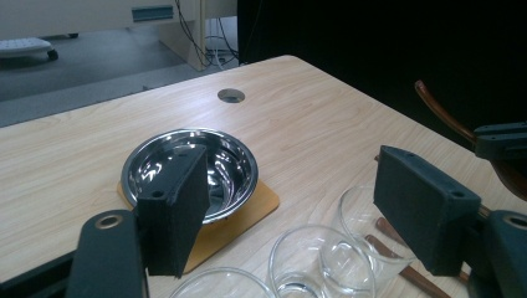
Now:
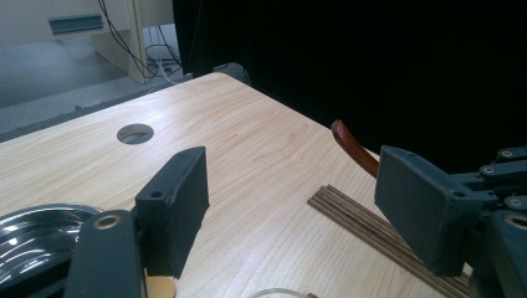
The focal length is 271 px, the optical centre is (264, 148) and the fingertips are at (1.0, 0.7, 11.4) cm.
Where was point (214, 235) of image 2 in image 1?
[302, 171]
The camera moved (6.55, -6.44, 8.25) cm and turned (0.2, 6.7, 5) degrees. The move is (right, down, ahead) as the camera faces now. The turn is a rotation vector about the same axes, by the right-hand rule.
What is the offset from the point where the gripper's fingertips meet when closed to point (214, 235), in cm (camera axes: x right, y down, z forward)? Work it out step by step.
In image 1: (302, 171)
Lens distortion: small
With the camera's turn undone = (302, 171) rotated by (-0.2, -6.7, -5) degrees = (272, 170)
Parallax in y = 170 − 235 = -65 px
Pixels from centre = 170 − 148 = 22 px
Depth = (focal length × move down − pixels from centre × move ahead) ÷ parallax = (271 × (-6.44) − 22 × 8.25) ÷ (-65) = (-1745.24 − 181.5) ÷ (-65) = -1926.74 ÷ (-65) = 29.6 cm
Right of the camera = (x − centre x) × depth ÷ focal length = (214 − 264) × 29.6 ÷ 271 = -5.5 cm
Down from the camera = (y − centre y) × depth ÷ focal length = (235 − 148) × 29.6 ÷ 271 = 9.5 cm
From the fingertips = (right, down, depth) − fingertips = (-5.5, 9.5, 29.6) − (1.0, 0.7, 11.4) = (-6.5, 8.8, 18.2) cm
If I closed now, would that point be between the fingertips? no
